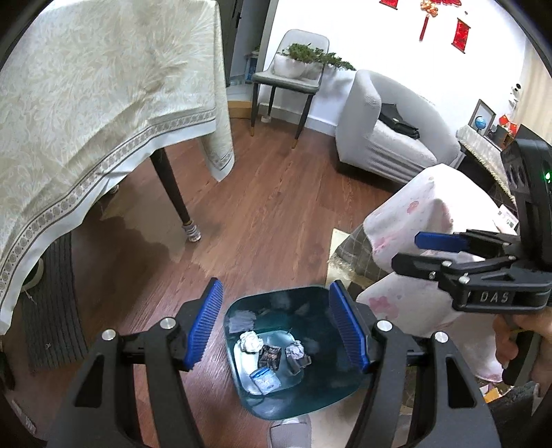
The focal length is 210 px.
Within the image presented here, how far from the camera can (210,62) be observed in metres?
0.28

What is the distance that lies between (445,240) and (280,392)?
0.54 m

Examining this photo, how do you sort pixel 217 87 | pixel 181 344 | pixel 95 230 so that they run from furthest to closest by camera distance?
1. pixel 95 230
2. pixel 217 87
3. pixel 181 344

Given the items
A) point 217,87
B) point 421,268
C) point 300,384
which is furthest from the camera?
point 300,384

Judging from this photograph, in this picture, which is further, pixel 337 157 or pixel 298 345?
pixel 337 157

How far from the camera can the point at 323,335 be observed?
443 mm

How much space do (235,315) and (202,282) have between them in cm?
29.9

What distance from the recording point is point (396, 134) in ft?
3.24

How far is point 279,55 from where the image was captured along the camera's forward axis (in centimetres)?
99.1

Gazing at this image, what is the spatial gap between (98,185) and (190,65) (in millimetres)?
240

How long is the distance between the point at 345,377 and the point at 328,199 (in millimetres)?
834

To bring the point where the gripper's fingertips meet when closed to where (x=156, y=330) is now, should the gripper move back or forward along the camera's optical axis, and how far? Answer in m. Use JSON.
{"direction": "back", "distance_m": 0.062}

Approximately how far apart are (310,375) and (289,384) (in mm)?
62

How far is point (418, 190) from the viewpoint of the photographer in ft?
1.02

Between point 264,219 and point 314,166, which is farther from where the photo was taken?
point 314,166

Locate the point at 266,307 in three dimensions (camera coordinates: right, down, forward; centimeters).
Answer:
(-1.8, 16.6, 42.6)

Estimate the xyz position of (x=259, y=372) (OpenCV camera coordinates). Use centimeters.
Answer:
(-3.8, 37.3, 45.8)

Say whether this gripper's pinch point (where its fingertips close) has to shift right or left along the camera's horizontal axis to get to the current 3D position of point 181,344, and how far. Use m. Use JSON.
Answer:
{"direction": "left", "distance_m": 0.035}

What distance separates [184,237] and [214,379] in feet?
1.63

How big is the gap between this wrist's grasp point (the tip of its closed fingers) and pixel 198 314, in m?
0.06

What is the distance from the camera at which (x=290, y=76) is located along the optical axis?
109.6cm

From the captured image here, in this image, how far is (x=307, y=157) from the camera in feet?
4.14

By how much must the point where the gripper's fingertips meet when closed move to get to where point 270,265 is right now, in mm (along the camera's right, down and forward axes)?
(-14, 92, 596)

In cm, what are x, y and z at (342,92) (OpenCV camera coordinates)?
(52.3, -105.0, 132.4)

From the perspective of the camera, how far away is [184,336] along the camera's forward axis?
0.233 ft

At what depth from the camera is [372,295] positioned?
12.46 inches

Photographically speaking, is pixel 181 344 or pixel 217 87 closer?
pixel 181 344
